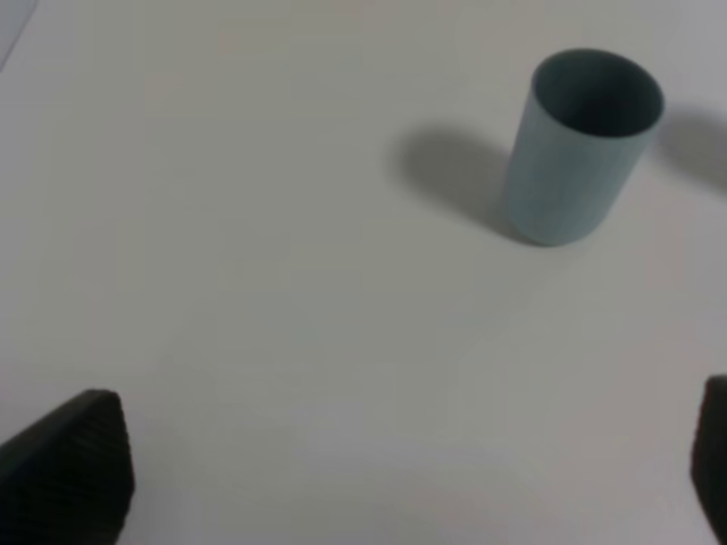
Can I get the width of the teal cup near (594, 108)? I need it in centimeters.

5.8 cm

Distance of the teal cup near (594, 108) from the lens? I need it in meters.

0.361 m

